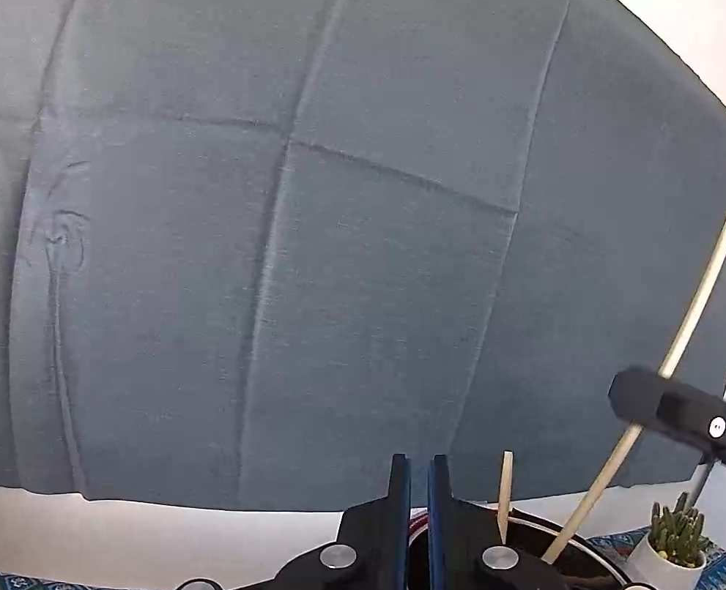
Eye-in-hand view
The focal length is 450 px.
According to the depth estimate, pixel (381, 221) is 350 mm from the camera.
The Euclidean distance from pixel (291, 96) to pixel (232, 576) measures 421 mm.
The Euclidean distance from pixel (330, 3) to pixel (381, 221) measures 186 mm.
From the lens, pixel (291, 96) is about 310 mm away.
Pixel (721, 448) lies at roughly 100 mm from the camera.
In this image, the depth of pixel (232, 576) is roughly 361 mm.
